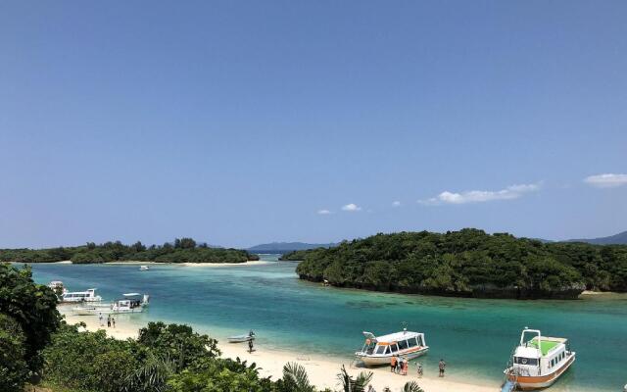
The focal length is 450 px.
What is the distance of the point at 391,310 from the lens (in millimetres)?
53375

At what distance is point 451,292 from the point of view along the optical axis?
219ft

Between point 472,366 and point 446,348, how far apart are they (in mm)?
5182

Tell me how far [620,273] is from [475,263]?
80.7 ft

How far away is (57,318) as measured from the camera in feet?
45.7

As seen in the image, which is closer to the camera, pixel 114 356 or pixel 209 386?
pixel 209 386

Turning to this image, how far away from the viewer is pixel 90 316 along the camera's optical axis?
50.4 metres

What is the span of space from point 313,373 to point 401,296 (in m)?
44.7

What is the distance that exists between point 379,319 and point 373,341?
17.2 meters

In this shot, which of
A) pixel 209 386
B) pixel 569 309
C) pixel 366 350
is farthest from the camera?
pixel 569 309

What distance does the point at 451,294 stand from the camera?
66875mm

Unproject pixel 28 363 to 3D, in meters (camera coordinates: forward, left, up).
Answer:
(12.62, 8.05, -4.73)

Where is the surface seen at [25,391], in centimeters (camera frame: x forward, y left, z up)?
(1314, 847, -576)

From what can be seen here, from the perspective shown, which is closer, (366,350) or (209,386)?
(209,386)

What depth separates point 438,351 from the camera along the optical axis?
32500 mm

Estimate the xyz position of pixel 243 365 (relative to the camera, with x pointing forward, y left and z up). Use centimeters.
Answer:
(1348, 212, -511)

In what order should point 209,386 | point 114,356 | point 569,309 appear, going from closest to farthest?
point 209,386
point 114,356
point 569,309

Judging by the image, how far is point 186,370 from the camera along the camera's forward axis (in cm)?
1118

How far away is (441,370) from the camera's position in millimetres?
26375

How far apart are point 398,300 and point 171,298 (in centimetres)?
3257

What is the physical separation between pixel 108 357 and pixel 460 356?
2399 cm

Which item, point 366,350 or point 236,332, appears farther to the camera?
point 236,332

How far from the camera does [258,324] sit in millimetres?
43406
